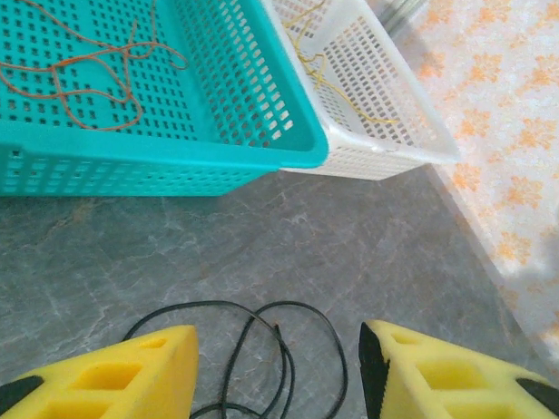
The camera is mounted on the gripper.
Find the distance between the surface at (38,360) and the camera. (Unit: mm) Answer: It's 194 mm away.
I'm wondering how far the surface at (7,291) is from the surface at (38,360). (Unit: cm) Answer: approx 4.4 cm
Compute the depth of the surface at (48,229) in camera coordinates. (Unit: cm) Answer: 23.0 cm from the camera.
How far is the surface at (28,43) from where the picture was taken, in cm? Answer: 28.8 cm from the camera.
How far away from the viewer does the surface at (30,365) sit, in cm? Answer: About 19.1 cm from the camera.
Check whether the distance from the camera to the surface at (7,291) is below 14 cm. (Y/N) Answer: N
